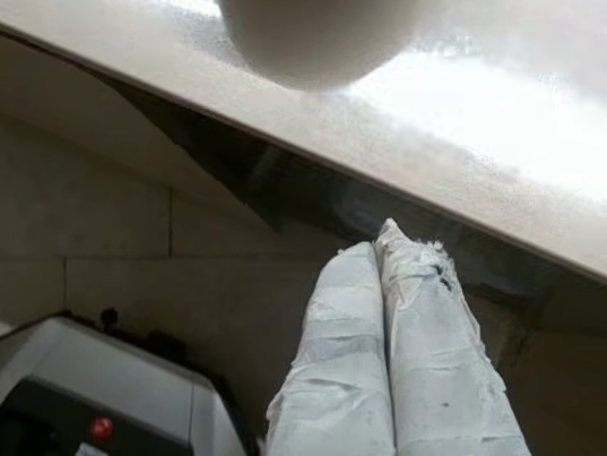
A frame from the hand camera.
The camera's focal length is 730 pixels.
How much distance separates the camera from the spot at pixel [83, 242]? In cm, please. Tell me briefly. The depth of the spot at pixel [83, 242] is 127.5 cm.
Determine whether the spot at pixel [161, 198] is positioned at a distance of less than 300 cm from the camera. Yes.
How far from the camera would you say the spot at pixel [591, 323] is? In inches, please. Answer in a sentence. The camera is separated from the spot at pixel [591, 323] by 28.9 in.
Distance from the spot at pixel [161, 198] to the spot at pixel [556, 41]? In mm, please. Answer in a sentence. A straight line from the spot at pixel [556, 41] to the spot at pixel [161, 198] would be 1020 mm long.
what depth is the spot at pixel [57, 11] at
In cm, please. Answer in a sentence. Measured from the camera, the spot at pixel [57, 11] is 33.0 cm away.
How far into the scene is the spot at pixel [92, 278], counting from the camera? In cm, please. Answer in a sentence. The spot at pixel [92, 278] is at a depth of 126.7 cm.
